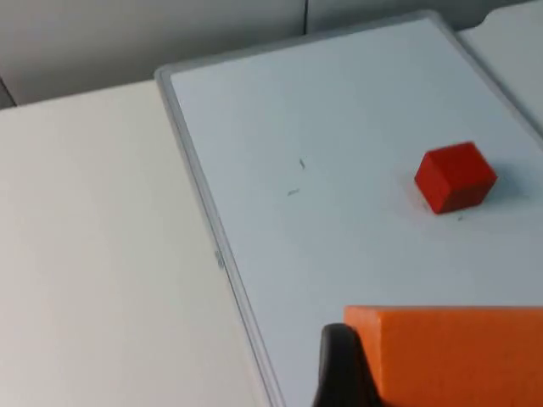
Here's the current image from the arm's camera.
Would getting the orange cube at x=459, y=352 to the red cube at x=456, y=176 involve moving it closer to the camera or farther from the camera?
Farther.
Image-space vertical direction needed to move the red cube at x=456, y=176 onto the orange cube at x=459, y=352: up or down?
Down.
Does the red cube at x=456, y=176 exceed the width that fits between gripper fingers opened to 40 mm?
Yes.
